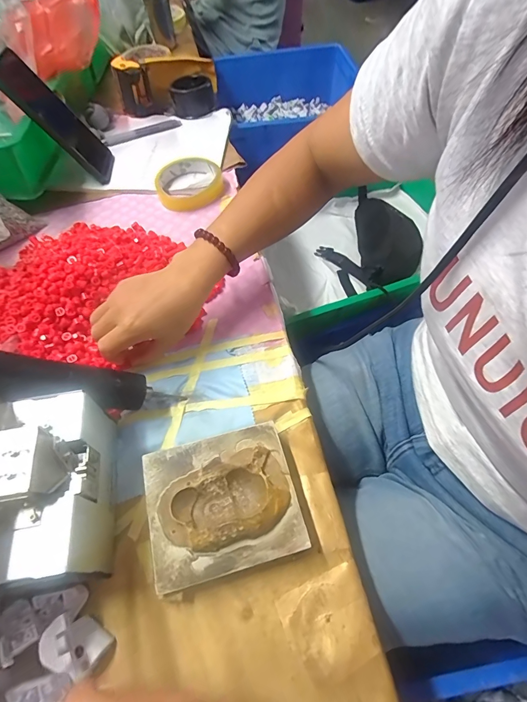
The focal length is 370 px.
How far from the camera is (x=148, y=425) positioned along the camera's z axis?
34.7 centimetres

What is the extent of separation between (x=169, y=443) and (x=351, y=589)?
0.625 feet

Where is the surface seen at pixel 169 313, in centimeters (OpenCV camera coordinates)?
(-8.7, -3.5, 34.0)

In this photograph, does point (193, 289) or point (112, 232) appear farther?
point (112, 232)

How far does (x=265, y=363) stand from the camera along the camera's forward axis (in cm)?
38.0

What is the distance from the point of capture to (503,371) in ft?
0.699

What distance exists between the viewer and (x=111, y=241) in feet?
1.490

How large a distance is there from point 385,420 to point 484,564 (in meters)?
0.151

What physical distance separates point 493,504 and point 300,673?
0.207 meters

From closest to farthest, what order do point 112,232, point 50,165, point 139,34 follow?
point 112,232 → point 50,165 → point 139,34

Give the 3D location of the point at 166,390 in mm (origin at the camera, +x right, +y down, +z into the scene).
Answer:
(-97, 39, 367)

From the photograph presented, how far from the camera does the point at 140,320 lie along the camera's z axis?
1.069 ft

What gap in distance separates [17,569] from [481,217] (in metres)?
0.339

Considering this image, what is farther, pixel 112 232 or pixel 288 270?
pixel 288 270

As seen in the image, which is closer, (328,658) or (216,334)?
(328,658)

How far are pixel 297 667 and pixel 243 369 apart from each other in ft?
0.785

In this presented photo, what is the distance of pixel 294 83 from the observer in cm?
135.3

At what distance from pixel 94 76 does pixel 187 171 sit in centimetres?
38.9

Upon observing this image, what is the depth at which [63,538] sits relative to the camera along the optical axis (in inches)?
9.21

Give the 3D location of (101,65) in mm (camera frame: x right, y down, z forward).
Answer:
(-333, -586, 755)

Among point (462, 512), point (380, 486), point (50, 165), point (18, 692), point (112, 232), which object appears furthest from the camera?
point (50, 165)

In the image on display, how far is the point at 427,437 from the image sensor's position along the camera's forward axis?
1.133 feet

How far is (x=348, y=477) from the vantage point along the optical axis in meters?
0.433
